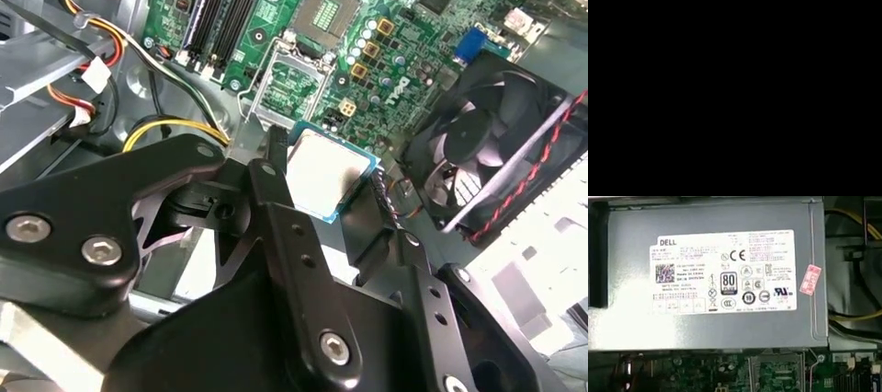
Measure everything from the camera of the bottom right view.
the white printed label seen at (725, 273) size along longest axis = 77mm
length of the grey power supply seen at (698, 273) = 115mm
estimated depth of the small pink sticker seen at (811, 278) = 185mm
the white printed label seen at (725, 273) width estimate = 42mm
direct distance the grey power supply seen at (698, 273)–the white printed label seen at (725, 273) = 14mm
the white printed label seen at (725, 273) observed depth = 187mm
